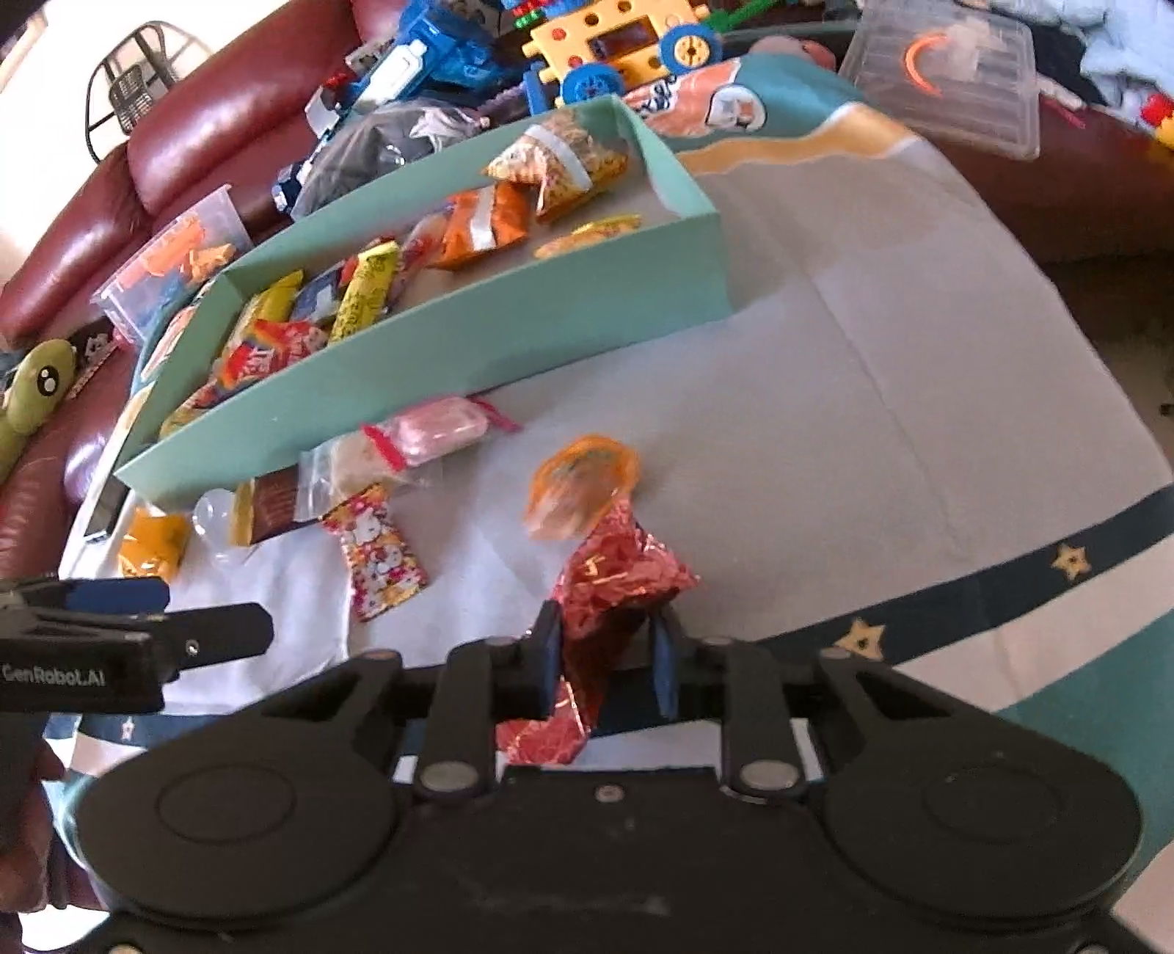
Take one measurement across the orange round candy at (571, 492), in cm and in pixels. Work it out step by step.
Real span ≈ 4.9 cm
Edges: (527, 529), (628, 446)
Span in the image = √((628 - 527)² + (529 - 446)²) = 131 px
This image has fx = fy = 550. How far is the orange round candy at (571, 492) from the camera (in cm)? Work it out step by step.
Depth = focal length × real span / span in the image = 550 × 4.9 / 131 = 20.6 cm
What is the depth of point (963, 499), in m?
0.168
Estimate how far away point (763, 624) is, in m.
0.164
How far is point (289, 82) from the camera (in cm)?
73.0
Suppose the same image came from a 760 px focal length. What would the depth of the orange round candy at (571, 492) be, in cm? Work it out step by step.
Depth = focal length × real span / span in the image = 760 × 4.9 / 131 = 28.4 cm
